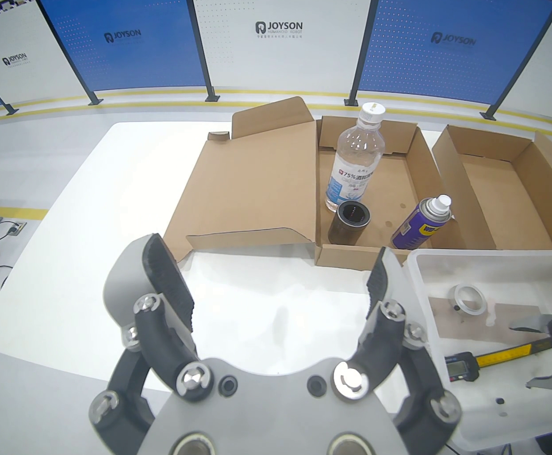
Prompt: Could you estimate how far the spot at (360,45) is from the camera? Give it in centimetres. Number only.
Response: 183.2

Prompt: Tell me the distance from the viewpoint to the spot at (269,256). Give it in centimetres. Number only.
Response: 35.9

Prompt: distance from the spot at (65,44) to the spot at (431,190)? Give it in centimetres. Number only.
Response: 345.6

Prompt: How far does the spot at (431,190) lie from the point of view of this shot? Give it in centimetres. Number only.
Response: 38.7

Prompt: Which object has the greater depth, the spot at (60,241) or the spot at (456,22)?
Response: spot at (456,22)

